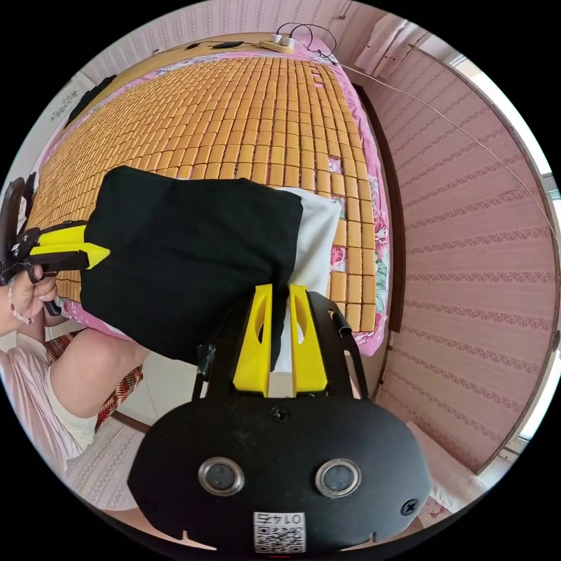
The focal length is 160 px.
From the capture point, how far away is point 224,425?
39mm

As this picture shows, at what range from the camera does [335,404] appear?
0.046 m

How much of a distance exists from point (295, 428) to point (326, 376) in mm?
27

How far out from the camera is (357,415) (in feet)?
0.136

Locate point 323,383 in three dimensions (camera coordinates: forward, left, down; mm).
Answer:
(59, -17, 39)

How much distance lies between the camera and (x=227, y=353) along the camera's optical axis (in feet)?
0.232

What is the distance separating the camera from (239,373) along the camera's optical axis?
0.206ft

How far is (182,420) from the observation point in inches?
1.50

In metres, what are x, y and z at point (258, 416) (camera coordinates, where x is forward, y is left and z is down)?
(0.043, 0.007, 0.042)

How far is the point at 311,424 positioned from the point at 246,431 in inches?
0.81

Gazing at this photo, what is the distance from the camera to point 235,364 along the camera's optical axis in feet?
0.216

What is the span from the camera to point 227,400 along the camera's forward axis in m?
0.047

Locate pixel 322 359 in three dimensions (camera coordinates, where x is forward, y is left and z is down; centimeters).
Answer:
(6.8, -1.9, 3.3)

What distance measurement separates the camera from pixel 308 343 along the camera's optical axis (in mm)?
76
